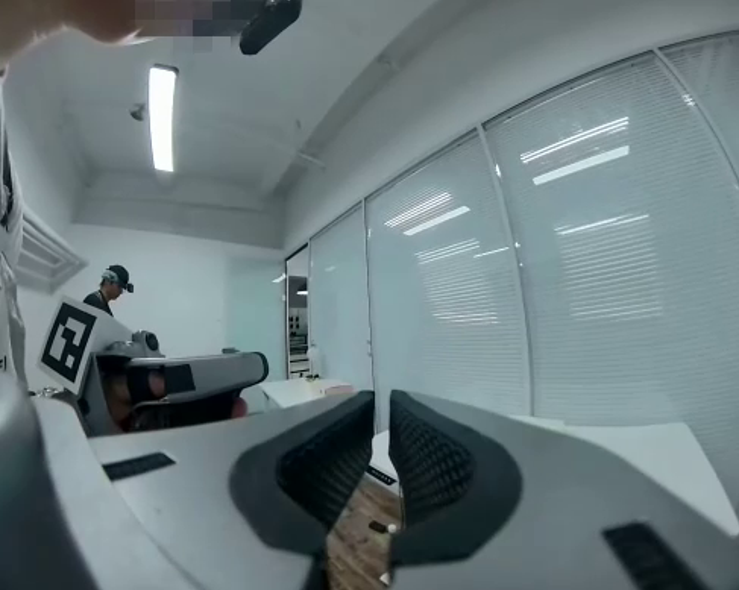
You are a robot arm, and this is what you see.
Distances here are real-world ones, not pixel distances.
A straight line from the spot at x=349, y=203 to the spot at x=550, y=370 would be 189 cm long.
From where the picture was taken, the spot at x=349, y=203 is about 197 cm away.
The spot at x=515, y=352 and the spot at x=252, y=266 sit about 322 cm from each other.
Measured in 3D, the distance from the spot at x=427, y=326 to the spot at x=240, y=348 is 261 cm.
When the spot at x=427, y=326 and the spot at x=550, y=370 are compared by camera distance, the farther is the spot at x=427, y=326.
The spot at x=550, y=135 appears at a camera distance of 76 cm.
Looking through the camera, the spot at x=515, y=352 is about 93 cm away.
